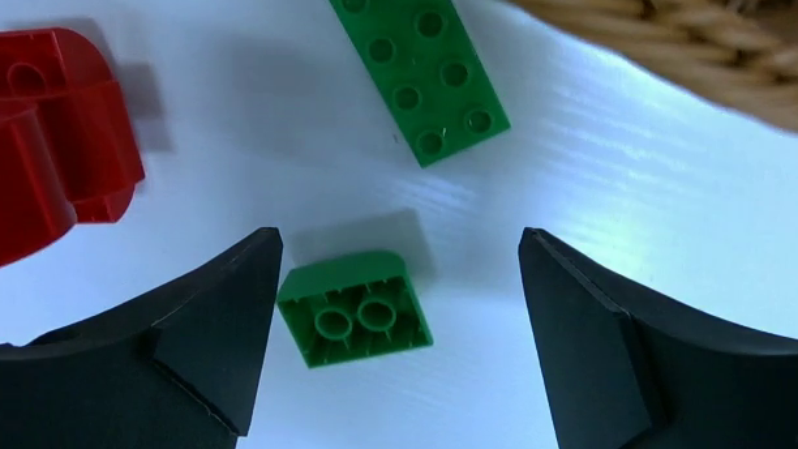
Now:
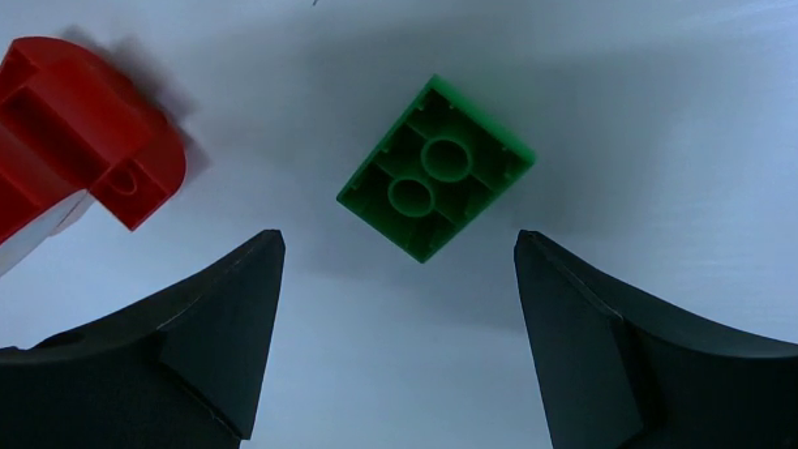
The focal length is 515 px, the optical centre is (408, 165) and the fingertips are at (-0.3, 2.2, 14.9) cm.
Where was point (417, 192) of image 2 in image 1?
[338, 322]
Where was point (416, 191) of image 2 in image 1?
[338, 321]
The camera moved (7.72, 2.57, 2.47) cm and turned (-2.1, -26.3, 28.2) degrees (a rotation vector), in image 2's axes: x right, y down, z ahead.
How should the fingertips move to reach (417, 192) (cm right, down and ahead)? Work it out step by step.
In image 1: (338, 322)
Lens distortion: small
With the camera's turn undone = (338, 322) rotated by (2.1, 26.3, -28.2) degrees = (657, 268)
Parallax in x = 657 - 417 = 240 px
Pixels from centre = 657 - 408 = 249 px
Depth = (focal length · move right - pixels from centre · move ahead) / parallax = (515 · 7.72 - 249 · 2.47) / 240 = (3975.8 - 615.03) / 240 = 3360.77 / 240 = 14.0 cm
Right of the camera = (x - centre x) · depth / focal length = (417 - 408) · 14.0 / 515 = 0.2 cm
Down from the camera = (y - centre y) · depth / focal length = (192 - 165) · 14.0 / 515 = 0.7 cm
Offset = (right, down, depth) - fingertips = (0.2, 0.7, 14.0) - (-0.3, 2.2, 14.9) = (0.5, -1.5, -0.9) cm
Between the fingers? maybe
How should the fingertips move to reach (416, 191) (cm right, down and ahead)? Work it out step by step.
In image 1: (338, 321)
Lens distortion: small
With the camera's turn undone = (338, 321) rotated by (2.1, 26.3, -28.2) degrees = (656, 267)
Parallax in x = 656 - 416 = 240 px
Pixels from centre = 656 - 408 = 248 px
Depth = (focal length · move right - pixels from centre · move ahead) / parallax = (515 · 7.72 - 248 · 2.47) / 240 = (3975.8 - 612.56) / 240 = 3363.24 / 240 = 14.0 cm
Right of the camera = (x - centre x) · depth / focal length = (416 - 408) · 14.0 / 515 = 0.2 cm
Down from the camera = (y - centre y) · depth / focal length = (191 - 165) · 14.0 / 515 = 0.7 cm
Offset = (right, down, depth) - fingertips = (0.2, 0.7, 14.0) - (-0.3, 2.2, 14.9) = (0.5, -1.5, -0.9) cm
Between the fingers? maybe
